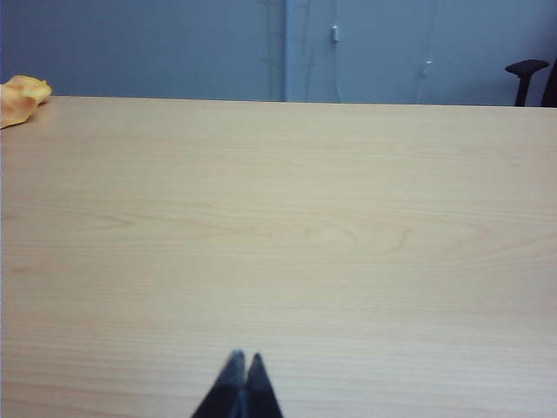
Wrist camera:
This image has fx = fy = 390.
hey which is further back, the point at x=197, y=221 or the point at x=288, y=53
The point at x=288, y=53
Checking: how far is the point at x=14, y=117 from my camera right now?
Around 57.4 centimetres
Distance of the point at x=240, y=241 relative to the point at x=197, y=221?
Around 5.5 centimetres
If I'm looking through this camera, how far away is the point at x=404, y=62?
Around 177.3 centimetres
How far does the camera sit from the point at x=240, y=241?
Around 35.9 centimetres
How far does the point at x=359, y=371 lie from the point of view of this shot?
Around 25.0 centimetres
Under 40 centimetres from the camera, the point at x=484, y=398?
Yes
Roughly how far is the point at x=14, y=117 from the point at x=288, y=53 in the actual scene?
Around 139.5 centimetres
